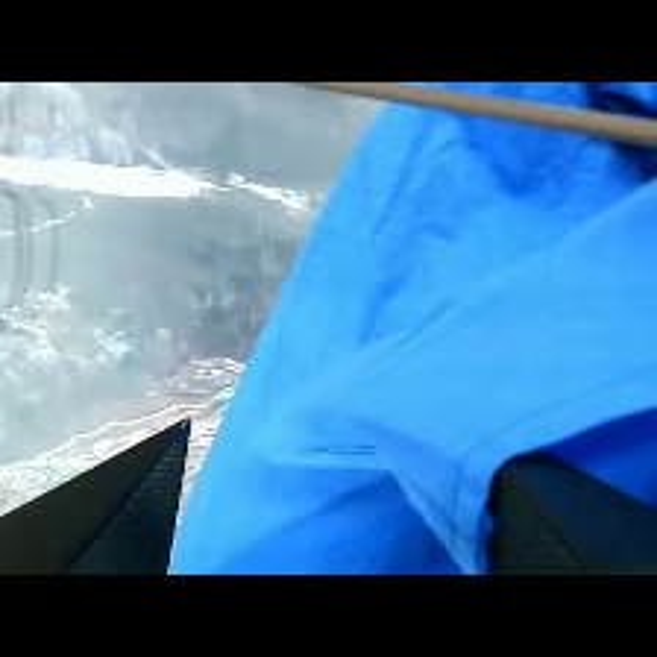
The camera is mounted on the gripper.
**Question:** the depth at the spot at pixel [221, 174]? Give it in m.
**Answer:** 0.342 metres

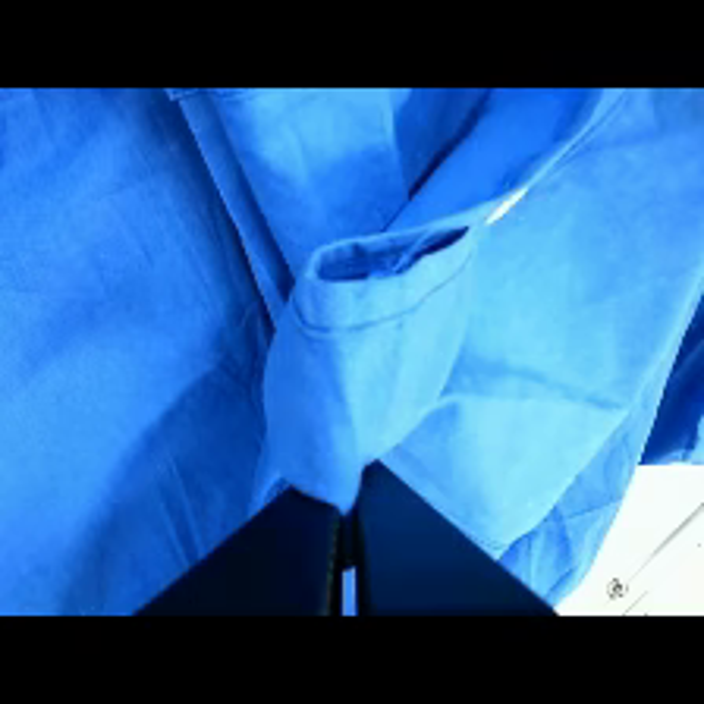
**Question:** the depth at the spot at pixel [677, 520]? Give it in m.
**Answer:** 0.410 metres

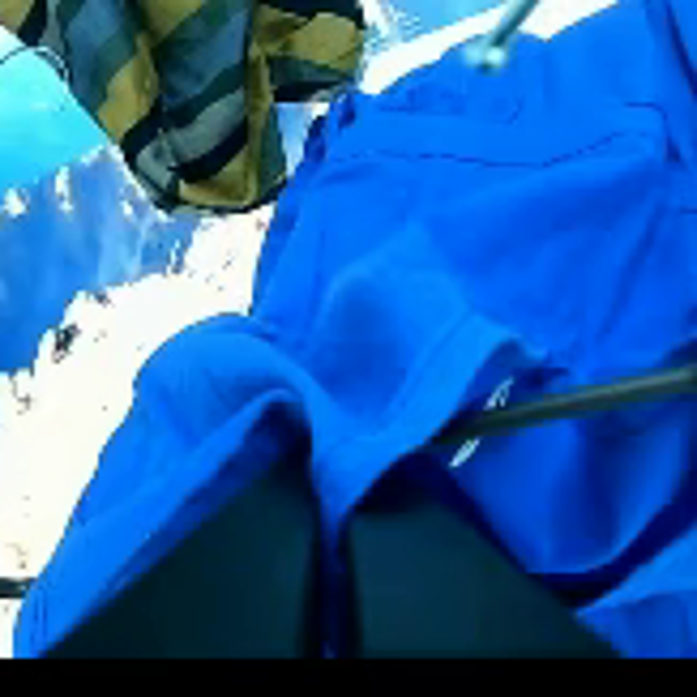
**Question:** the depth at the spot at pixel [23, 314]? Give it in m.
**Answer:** 0.591 metres

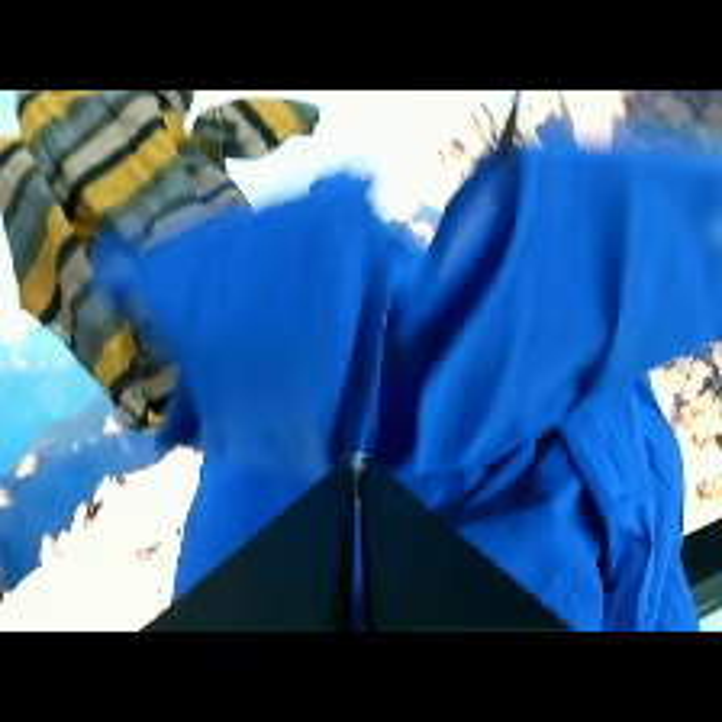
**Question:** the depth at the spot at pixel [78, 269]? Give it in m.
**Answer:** 0.674 metres

